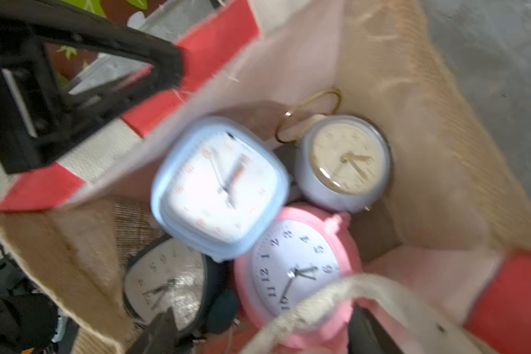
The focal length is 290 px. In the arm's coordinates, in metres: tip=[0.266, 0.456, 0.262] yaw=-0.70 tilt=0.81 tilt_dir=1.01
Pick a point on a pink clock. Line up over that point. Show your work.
Pink clock: pixel (296, 263)
Where the gripper would land: (282, 293)
Offset right in the image ≈ 0.013 m
Offset up in the image ≈ 0.022 m
Image right, in the arm's axes = (cos(yaw), sin(yaw)) = (cos(-0.70), sin(-0.70)) = (0.765, -0.644)
Image up, in the arm's axes = (-sin(yaw), cos(yaw)) = (0.644, 0.765)
Move = offset right × image right + offset up × image up = 0.013 × (0.765, -0.644) + 0.022 × (0.644, 0.765) = (0.024, 0.008) m
Target = tip + move = (0.266, 0.456) + (0.024, 0.008) = (0.290, 0.464) m
Length of the move = √(0.024² + 0.008²) = 0.025 m
Lined up already (within 0.02 m)? 0.025 ≥ 0.02, so no
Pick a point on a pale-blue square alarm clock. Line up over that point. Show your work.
Pale-blue square alarm clock: pixel (220, 186)
Where the gripper would land: (282, 293)
Offset right in the image ≈ -0.041 m
Offset up in the image ≈ 0.072 m
Image right, in the arm's axes = (cos(yaw), sin(yaw)) = (cos(-0.70), sin(-0.70)) = (0.765, -0.644)
Image up, in the arm's axes = (-sin(yaw), cos(yaw)) = (0.644, 0.765)
Move = offset right × image right + offset up × image up = -0.041 × (0.765, -0.644) + 0.072 × (0.644, 0.765) = (0.015, 0.081) m
Target = tip + move = (0.266, 0.456) + (0.015, 0.081) = (0.281, 0.537) m
Length of the move = √(0.015² + 0.081²) = 0.082 m
Lined up already (within 0.02 m)? 0.082 ≥ 0.02, so no
